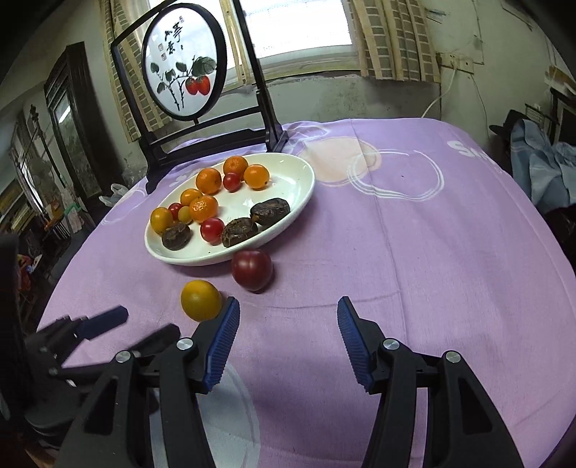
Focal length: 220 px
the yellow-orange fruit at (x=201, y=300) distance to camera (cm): 17.5
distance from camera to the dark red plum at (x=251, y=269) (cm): 19.1
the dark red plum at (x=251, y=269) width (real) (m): 0.039
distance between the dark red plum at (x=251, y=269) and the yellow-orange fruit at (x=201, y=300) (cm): 5.2
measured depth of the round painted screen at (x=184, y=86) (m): 0.348
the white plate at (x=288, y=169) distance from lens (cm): 33.3
